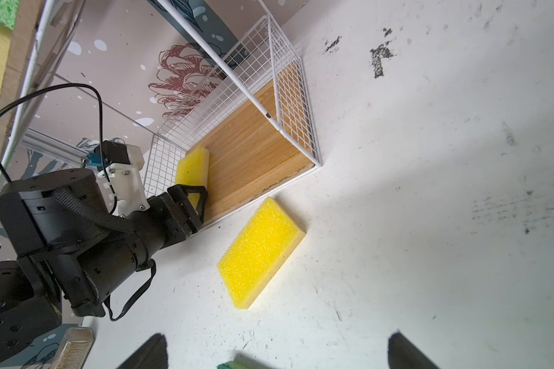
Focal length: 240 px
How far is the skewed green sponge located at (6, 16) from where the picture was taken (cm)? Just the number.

16.2

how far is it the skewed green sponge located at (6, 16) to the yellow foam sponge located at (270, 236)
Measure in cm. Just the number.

25.9

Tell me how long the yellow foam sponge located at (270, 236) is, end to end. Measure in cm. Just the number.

11.4

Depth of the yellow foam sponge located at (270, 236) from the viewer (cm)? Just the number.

27.6

